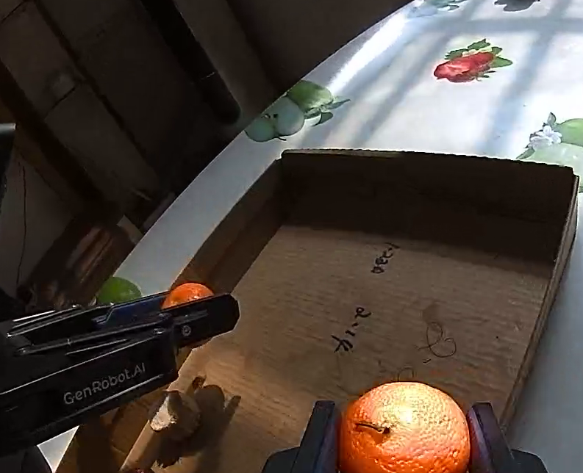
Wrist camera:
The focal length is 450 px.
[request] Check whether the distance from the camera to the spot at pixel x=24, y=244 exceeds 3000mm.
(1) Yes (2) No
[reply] (2) No
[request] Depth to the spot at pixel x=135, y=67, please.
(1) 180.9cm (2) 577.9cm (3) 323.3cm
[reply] (1) 180.9cm
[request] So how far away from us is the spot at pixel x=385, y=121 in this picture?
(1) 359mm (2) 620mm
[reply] (1) 359mm
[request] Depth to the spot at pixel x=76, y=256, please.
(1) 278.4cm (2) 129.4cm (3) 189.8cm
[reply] (2) 129.4cm
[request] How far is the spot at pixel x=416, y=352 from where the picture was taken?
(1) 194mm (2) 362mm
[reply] (1) 194mm
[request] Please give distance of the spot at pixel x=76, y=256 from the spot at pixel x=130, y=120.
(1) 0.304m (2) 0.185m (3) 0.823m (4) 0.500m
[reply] (3) 0.823m
